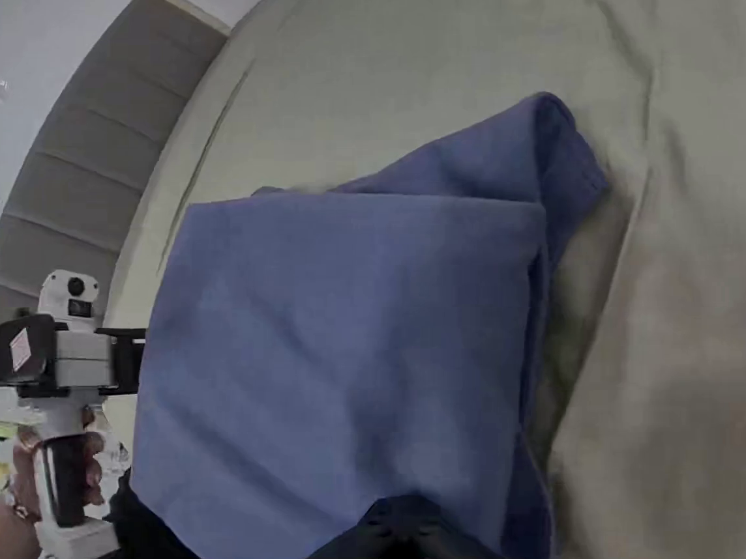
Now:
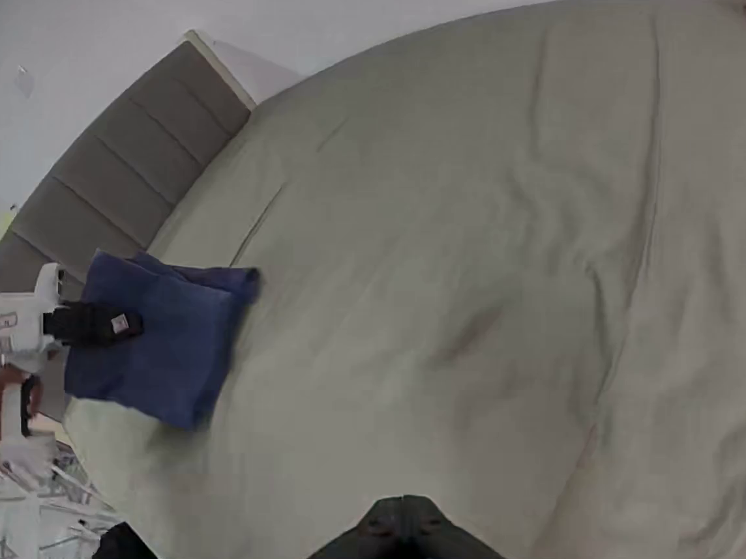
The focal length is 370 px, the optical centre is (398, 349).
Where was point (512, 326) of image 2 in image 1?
[489, 74]
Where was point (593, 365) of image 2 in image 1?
[620, 84]
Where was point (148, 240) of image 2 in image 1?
[146, 183]
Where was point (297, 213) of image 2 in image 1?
[258, 86]
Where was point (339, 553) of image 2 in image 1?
on the gripper
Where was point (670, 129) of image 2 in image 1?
out of view
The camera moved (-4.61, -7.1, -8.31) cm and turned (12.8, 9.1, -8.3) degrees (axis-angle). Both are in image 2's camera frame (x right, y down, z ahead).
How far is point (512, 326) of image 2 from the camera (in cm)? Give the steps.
In image 1: (489, 74)
Lens distortion: too large to triangulate
Depth ≈ 24.9 cm
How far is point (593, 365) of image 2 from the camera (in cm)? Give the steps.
In image 1: (620, 84)
Lens distortion: too large to triangulate
Depth ≈ 21.1 cm
